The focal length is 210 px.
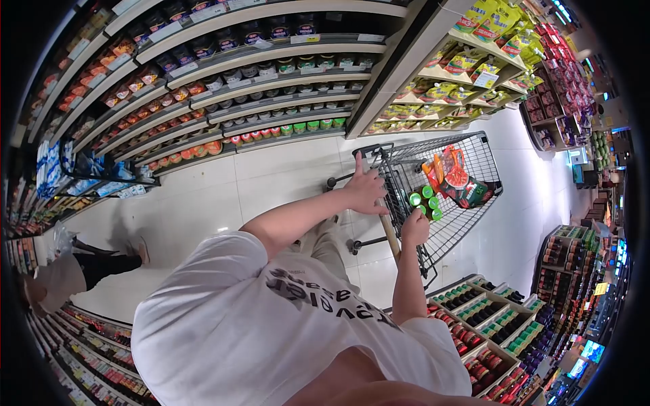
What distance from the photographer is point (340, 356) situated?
0.185 metres

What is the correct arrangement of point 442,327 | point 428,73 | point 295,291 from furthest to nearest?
point 428,73 → point 442,327 → point 295,291

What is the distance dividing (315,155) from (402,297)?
1205mm

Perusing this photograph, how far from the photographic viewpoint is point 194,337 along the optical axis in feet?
0.413

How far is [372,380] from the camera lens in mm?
163

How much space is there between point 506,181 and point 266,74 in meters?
2.033

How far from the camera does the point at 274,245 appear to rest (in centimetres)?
38.7

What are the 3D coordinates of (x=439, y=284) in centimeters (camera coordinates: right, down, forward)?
(103.0, 67.6, 151.5)

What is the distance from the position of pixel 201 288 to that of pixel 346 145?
4.869 feet

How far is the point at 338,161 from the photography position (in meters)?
1.520

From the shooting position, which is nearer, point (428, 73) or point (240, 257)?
point (240, 257)

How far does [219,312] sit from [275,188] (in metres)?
1.340

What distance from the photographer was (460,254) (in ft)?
5.149

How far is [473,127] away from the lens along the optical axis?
1347 mm

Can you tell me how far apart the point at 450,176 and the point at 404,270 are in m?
0.732

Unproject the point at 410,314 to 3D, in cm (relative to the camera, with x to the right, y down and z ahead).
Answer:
(21.5, 26.0, 42.3)

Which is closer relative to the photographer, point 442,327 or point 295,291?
point 295,291

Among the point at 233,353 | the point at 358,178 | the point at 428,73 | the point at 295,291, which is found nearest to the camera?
the point at 233,353

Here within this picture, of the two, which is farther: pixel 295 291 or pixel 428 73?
pixel 428 73

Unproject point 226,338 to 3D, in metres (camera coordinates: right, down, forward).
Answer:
(-0.084, 0.117, 0.143)

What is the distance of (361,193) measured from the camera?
1.719 feet

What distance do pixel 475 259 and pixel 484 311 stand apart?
2.100ft

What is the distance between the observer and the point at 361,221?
56.74 inches
